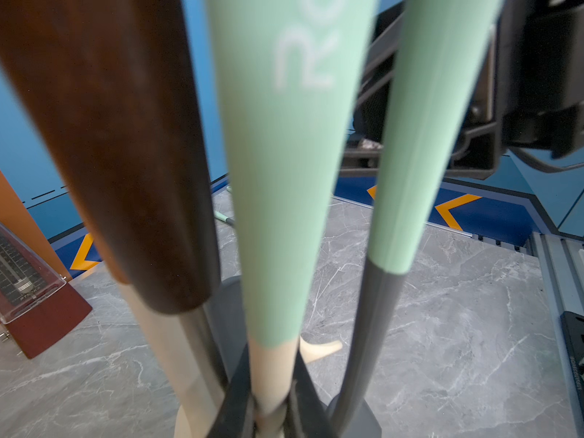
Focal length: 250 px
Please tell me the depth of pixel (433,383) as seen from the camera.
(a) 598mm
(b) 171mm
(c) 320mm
(c)
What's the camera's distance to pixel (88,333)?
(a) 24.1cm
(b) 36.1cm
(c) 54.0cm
(b)
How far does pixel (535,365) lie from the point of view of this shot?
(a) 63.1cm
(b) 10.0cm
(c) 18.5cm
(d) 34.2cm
(d)
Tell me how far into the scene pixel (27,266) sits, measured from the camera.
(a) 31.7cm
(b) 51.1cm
(a)
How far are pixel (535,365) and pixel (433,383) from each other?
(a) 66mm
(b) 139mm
(b)
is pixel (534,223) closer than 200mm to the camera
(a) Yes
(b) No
(b)
